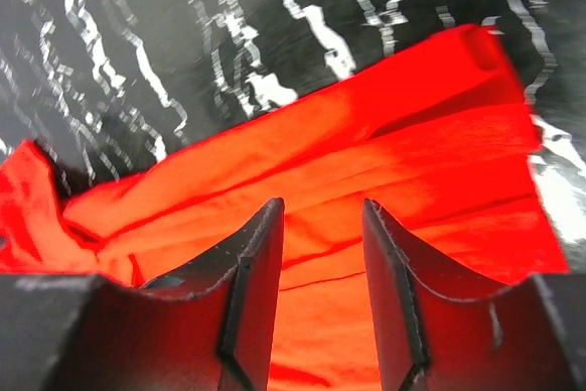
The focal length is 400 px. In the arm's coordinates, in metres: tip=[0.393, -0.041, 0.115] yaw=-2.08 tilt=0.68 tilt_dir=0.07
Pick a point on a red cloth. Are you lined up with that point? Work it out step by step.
Red cloth: pixel (428, 134)
Spot straight below the gripper: (383, 148)
Gap right in the image ≈ 0.025 m
Gap up in the image ≈ 0.011 m
Image right, in the arm's axes = (cos(yaw), sin(yaw)) = (cos(-2.08), sin(-2.08)) = (-0.487, -0.873)
Image up, in the arm's axes = (-sin(yaw), cos(yaw)) = (0.873, -0.487)
Move = gap right × image right + gap up × image up = 0.025 × (-0.487, -0.873) + 0.011 × (0.873, -0.487) = (-0.003, -0.027) m
New position = tip + move = (0.393, -0.041) + (-0.003, -0.027) = (0.390, -0.068) m
Distance to move = √((-0.003)² + (-0.027)²) = 0.027 m
Lined up (within 0.02 m)? 0.027 ≥ 0.02, so no
